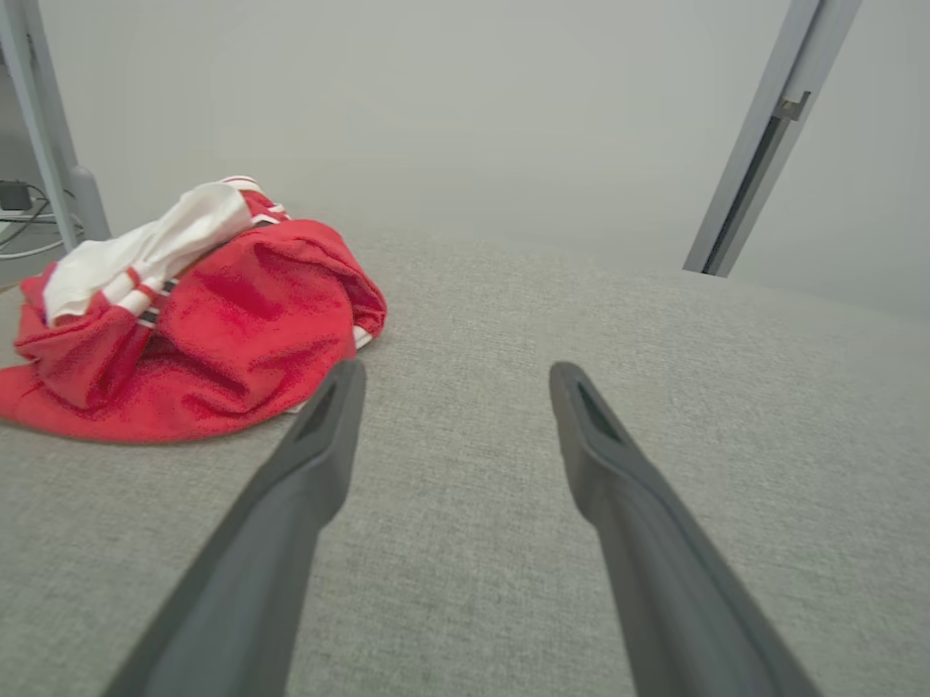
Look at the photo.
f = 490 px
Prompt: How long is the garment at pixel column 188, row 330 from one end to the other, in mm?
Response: That's around 159 mm.

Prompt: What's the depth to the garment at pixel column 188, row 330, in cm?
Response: Somewhere near 19.8 cm.

